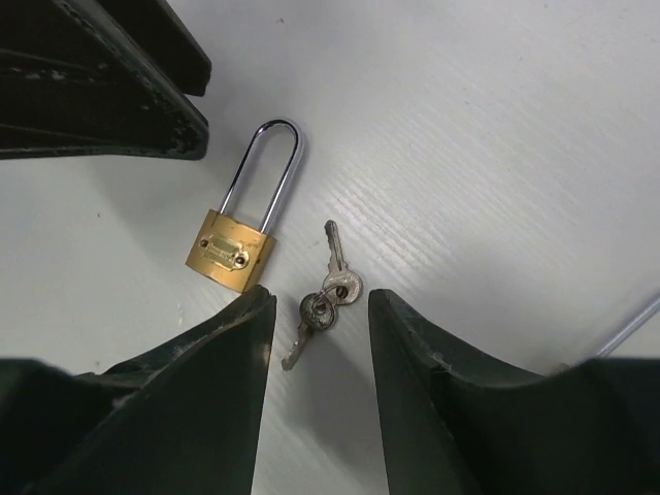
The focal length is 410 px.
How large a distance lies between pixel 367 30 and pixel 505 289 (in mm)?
120

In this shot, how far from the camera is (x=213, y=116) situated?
18.4cm

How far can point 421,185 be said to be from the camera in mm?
157

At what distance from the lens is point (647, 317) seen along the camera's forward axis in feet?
0.435

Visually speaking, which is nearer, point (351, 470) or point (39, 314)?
point (351, 470)

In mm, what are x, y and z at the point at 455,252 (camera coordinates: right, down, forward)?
(48, 3, 151)

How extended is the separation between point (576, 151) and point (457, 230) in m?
0.051

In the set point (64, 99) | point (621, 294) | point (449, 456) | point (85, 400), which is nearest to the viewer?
point (85, 400)

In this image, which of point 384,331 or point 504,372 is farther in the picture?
point 384,331

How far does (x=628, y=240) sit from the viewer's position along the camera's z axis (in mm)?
138

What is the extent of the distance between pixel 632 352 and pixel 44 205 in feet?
0.849

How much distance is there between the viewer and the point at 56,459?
36mm

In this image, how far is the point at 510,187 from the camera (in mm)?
149

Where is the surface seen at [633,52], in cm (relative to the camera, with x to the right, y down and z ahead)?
(11.1, -7.0, 14.5)

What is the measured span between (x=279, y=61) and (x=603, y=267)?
0.153m

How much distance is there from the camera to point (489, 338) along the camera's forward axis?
14.4 centimetres

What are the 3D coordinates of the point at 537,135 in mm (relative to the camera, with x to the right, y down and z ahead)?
(78, -40, 149)

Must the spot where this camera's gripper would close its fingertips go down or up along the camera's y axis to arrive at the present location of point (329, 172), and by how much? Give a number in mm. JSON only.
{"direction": "up", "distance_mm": 48}

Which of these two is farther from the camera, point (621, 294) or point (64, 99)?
point (621, 294)

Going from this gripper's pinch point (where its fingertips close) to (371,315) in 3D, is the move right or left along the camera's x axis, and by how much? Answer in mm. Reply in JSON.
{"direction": "right", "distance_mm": 18}

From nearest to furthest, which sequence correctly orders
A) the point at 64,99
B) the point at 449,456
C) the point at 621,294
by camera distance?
the point at 449,456 → the point at 64,99 → the point at 621,294

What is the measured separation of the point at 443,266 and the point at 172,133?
0.104 metres

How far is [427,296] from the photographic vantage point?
0.151 metres

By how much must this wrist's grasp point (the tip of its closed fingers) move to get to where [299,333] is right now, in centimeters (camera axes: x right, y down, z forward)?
(-0.8, 1.7, 1.1)

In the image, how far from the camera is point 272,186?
0.173 metres

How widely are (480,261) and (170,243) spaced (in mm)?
131

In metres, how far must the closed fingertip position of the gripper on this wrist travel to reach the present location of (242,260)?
0.036
